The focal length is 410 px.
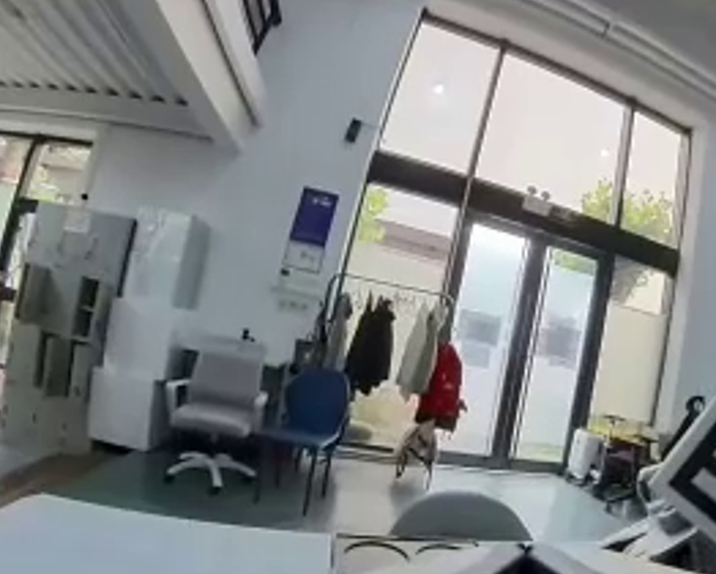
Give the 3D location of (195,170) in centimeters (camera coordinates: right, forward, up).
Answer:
(-145.2, 383.0, 101.4)

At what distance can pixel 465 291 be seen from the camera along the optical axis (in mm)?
3951

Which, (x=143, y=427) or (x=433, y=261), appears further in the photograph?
(x=433, y=261)

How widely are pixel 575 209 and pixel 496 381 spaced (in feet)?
6.799

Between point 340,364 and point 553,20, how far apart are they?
4.341 m

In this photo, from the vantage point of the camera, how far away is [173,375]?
128.04 inches

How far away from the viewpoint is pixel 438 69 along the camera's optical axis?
166.27 inches

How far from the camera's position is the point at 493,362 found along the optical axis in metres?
3.856

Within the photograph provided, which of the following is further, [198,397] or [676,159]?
[676,159]

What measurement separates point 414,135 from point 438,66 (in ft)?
2.912

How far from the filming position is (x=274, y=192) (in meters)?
3.793

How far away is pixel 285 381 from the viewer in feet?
11.260

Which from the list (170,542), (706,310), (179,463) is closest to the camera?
(170,542)

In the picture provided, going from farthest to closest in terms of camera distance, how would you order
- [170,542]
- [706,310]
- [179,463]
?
[706,310]
[179,463]
[170,542]

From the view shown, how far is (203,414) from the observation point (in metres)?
2.709

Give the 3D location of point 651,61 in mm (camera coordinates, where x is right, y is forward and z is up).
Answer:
(3133, 3768, 2835)

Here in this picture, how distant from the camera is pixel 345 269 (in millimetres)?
3898

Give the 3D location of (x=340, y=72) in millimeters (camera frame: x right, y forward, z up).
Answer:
(-260, 3968, 2033)

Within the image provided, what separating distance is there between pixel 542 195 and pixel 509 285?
1.056m

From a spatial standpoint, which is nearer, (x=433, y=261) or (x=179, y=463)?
(x=179, y=463)

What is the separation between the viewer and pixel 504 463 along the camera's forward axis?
145.72 inches

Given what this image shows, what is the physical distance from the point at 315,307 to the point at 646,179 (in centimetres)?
399.4

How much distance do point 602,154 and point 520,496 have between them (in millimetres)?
3860
